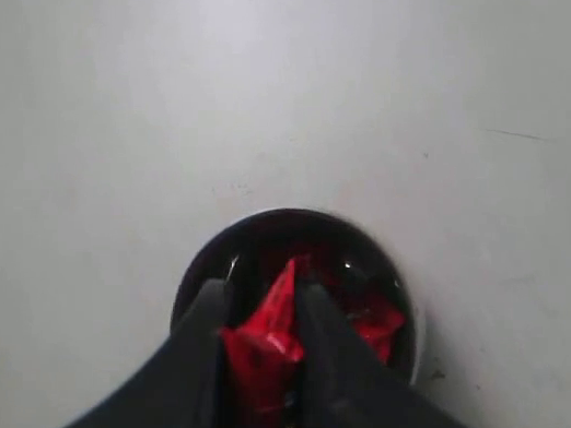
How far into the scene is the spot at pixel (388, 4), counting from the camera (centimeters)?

24.1 cm from the camera.

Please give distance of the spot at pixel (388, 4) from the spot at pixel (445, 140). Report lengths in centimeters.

I get 6.9 cm.

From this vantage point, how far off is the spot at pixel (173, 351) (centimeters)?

It's 8.7 cm away.

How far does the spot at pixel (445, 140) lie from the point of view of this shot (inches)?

The camera is 8.9 in from the spot at pixel (445, 140).

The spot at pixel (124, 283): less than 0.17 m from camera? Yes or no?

no

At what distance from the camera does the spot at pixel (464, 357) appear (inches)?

Close to 8.3 in.

